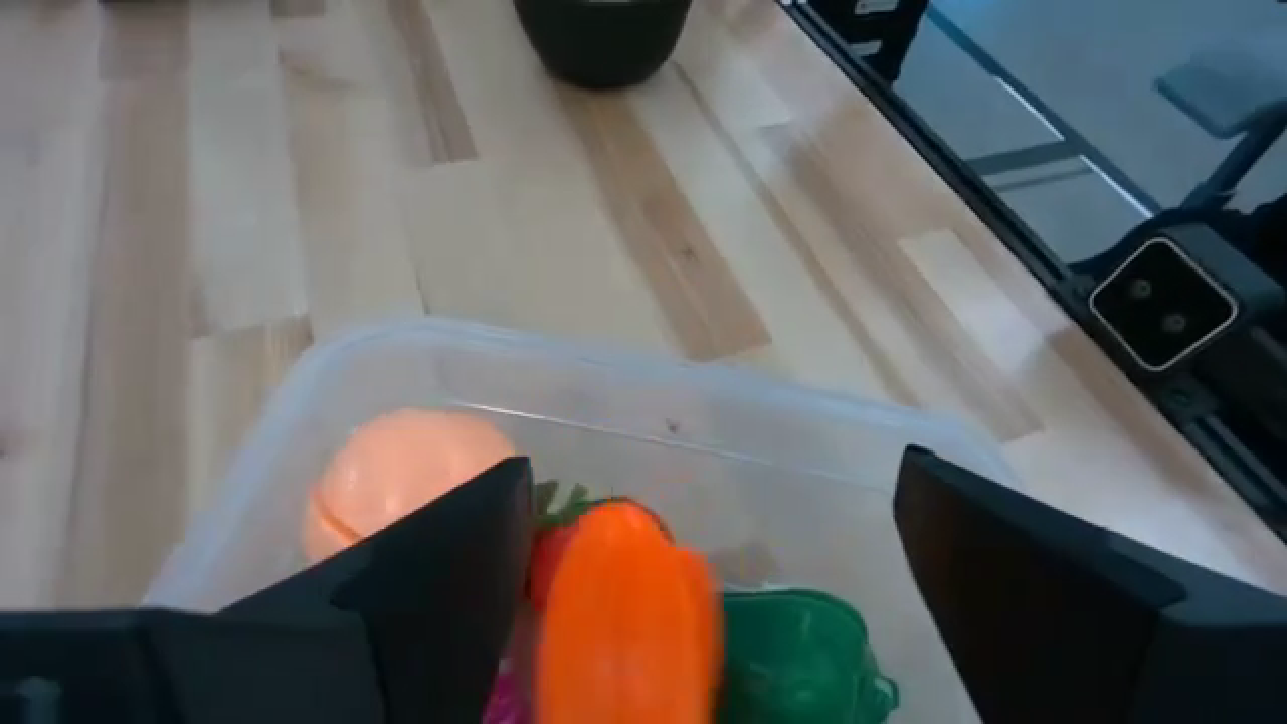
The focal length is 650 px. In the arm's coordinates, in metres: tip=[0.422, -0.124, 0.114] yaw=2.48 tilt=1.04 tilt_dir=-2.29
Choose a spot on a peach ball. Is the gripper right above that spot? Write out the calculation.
Peach ball: at (393, 479)
Going straight down, the gripper lands at: (687, 560)
Gap right in the picture ≈ -0.064 m
Gap up in the picture ≈ 0.016 m
Picture right, in the arm's axes = (cos(yaw), sin(yaw)) = (cos(2.48), sin(2.48)) = (-0.789, 0.614)
Picture up, in the arm's axes = (-sin(yaw), cos(yaw)) = (-0.614, -0.789)
Move = gap right × picture right + gap up × picture up = -0.064 × (-0.789, 0.614) + 0.016 × (-0.614, -0.789) = (0.041, -0.052) m
Goal = tip + move = (0.422, -0.124) + (0.041, -0.052) = (0.463, -0.176) m
Length of the move = √(0.041² + (-0.052)²) = 0.066 m
Lined up (within 0.02 m)? 0.066 ≥ 0.02, so no
